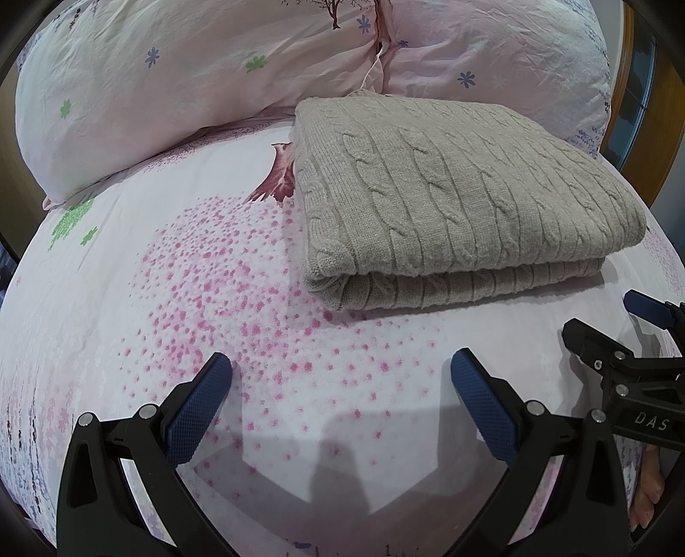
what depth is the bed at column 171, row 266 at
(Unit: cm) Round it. about 15 cm
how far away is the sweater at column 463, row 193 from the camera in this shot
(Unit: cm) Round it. about 11 cm
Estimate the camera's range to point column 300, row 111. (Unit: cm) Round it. about 17 cm
